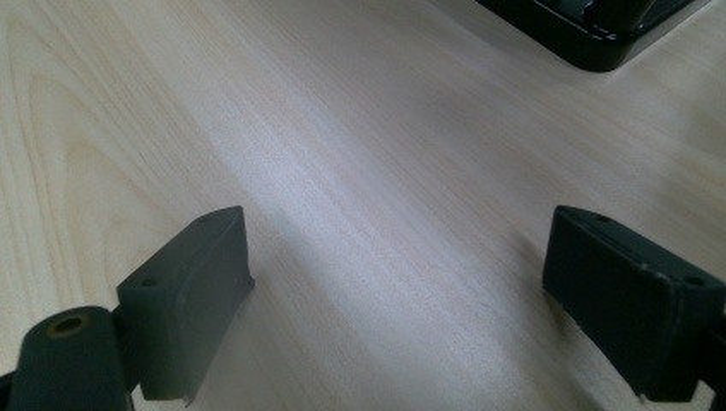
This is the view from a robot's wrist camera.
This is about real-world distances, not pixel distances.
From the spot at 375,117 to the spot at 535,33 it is 7.5cm.
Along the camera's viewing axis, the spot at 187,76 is 14.1cm out.
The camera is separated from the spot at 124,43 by 15.0cm.
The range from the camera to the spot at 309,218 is 11.1cm.
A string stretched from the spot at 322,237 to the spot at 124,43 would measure 12.1cm.
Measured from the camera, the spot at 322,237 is 10.8cm away.
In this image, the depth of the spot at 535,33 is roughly 14.6cm.
